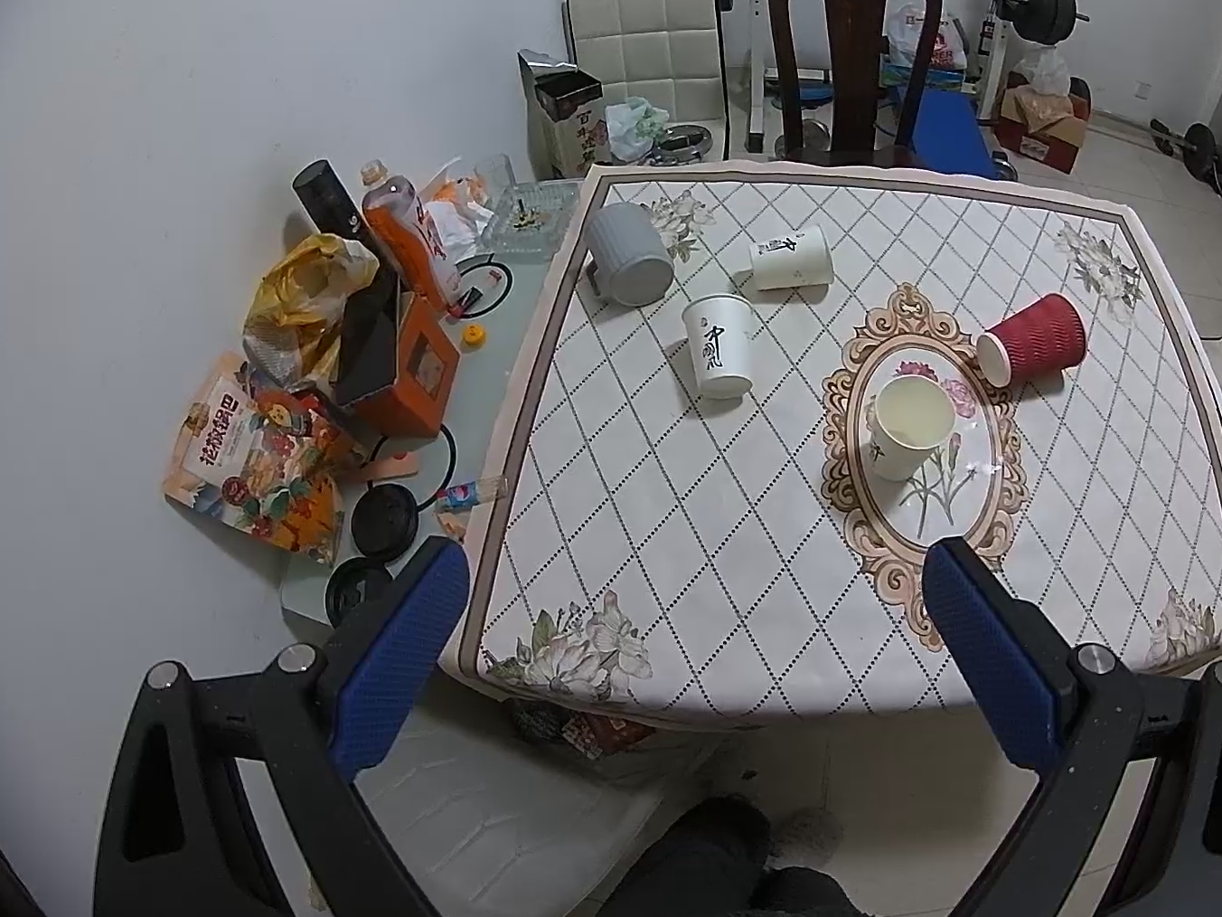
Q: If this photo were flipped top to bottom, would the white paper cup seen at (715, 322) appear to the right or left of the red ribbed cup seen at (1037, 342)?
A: Left
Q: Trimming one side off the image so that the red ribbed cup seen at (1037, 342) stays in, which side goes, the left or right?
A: Left
